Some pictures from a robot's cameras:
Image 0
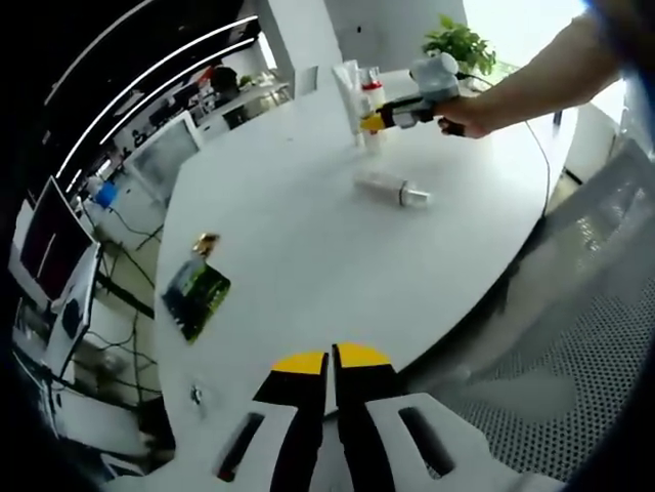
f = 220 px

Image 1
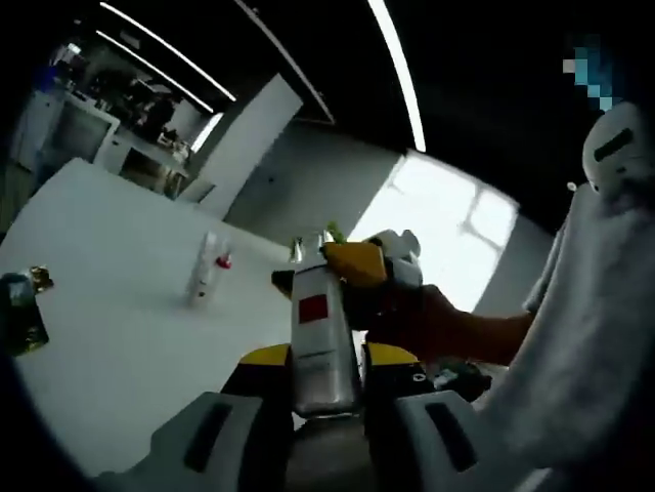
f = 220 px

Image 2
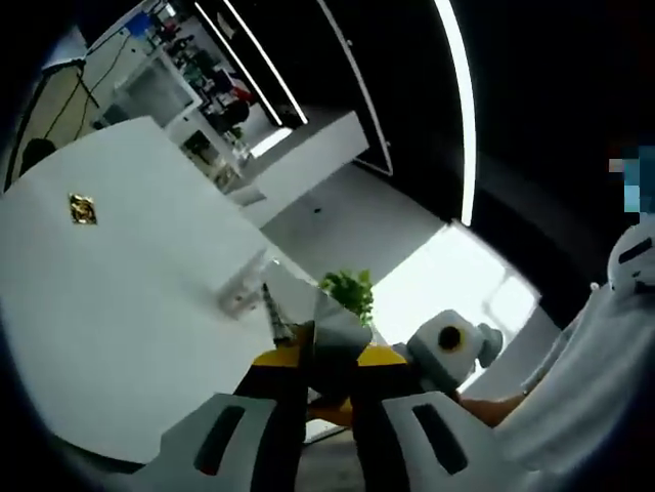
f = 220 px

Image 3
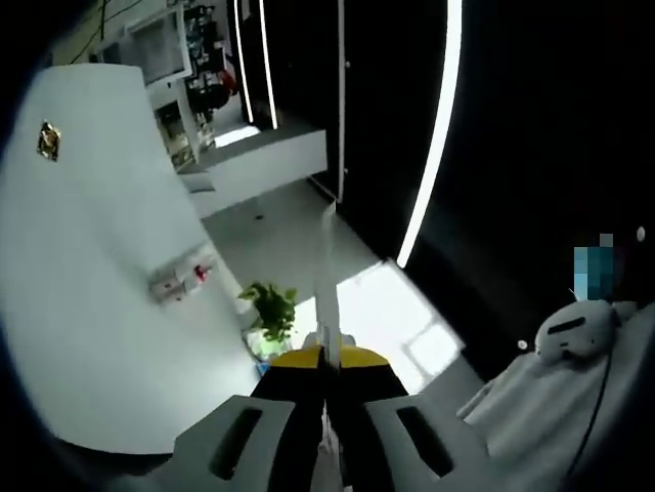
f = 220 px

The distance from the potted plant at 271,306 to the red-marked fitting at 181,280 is 0.830m.
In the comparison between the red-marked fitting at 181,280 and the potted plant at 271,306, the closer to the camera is the red-marked fitting.
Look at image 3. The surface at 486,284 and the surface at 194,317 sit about 2.707m from each other.
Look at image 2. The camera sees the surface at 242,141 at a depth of 4.644m.
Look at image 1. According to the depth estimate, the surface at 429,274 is 2.251m from the camera.
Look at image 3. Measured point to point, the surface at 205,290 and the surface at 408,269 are 2.837m apart.
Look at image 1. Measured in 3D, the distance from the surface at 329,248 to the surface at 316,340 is 0.050m.
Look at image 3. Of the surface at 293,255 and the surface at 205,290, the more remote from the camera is the surface at 293,255.
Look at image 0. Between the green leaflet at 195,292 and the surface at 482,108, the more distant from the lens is the green leaflet at 195,292.
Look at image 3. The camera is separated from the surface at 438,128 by 1.352m.
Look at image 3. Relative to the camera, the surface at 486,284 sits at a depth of 2.043m.
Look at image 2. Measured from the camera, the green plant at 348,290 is 1.221m away.
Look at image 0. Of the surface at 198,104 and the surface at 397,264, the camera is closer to the surface at 397,264.
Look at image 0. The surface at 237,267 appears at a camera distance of 0.300m.
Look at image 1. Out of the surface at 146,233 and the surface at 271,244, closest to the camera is the surface at 146,233.
